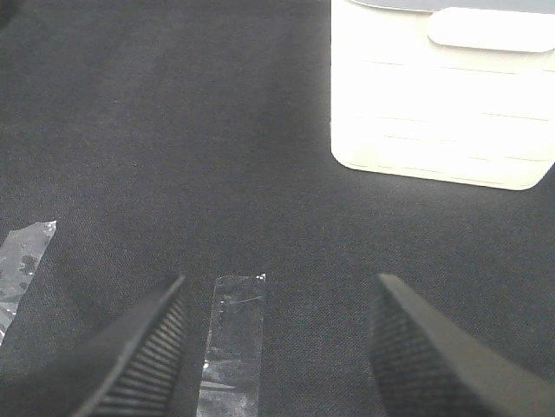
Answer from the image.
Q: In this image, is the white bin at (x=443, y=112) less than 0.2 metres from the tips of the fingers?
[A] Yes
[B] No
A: B
